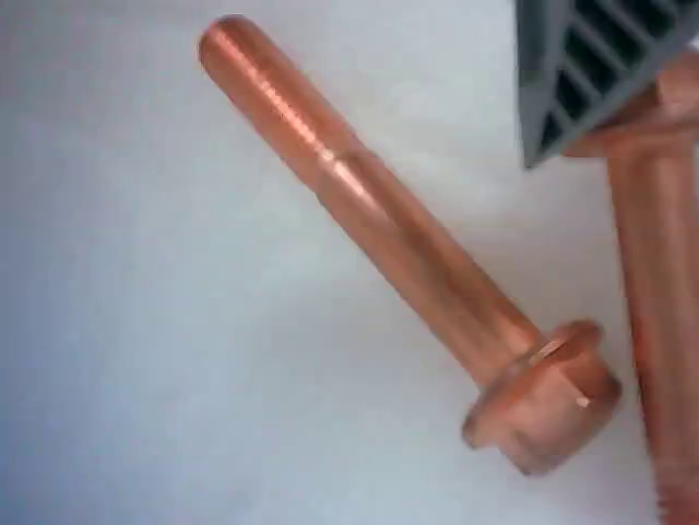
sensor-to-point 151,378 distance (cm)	13.0
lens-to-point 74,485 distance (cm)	12.7
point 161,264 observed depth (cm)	12.8
